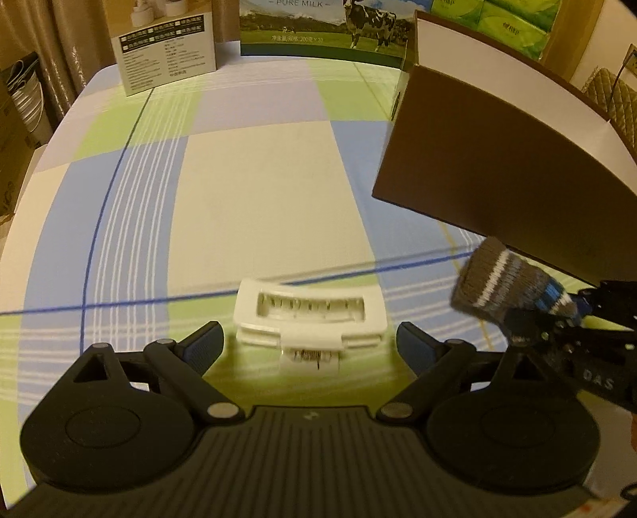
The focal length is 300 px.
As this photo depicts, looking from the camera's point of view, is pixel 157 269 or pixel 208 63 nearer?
pixel 157 269

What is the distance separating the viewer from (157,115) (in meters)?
0.280

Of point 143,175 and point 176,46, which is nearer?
point 143,175

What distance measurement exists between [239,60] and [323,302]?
1.259ft

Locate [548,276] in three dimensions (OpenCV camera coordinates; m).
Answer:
(0.158, 0.015, 0.151)

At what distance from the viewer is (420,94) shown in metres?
0.149

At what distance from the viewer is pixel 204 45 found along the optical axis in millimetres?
297

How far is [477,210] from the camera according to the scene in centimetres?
20.7

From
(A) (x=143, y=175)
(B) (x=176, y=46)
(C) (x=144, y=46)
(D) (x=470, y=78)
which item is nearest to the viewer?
(A) (x=143, y=175)

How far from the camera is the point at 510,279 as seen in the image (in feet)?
0.523

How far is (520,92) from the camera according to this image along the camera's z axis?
288 millimetres

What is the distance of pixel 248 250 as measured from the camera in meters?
0.205

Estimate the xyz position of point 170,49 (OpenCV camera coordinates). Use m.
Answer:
(-0.177, -0.258, 0.279)

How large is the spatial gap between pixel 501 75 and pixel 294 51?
29.9 centimetres

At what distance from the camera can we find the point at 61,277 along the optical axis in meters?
0.176

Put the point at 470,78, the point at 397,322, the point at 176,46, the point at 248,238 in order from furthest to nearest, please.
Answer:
1. the point at 470,78
2. the point at 176,46
3. the point at 248,238
4. the point at 397,322

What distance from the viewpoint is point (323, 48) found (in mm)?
364

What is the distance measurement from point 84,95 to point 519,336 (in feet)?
1.959

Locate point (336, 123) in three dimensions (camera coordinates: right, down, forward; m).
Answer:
(0.027, -0.136, 0.288)

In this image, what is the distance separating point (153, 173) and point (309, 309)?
0.189 meters

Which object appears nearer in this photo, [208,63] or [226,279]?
[226,279]

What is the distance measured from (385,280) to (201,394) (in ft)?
0.521

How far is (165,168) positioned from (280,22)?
0.912ft
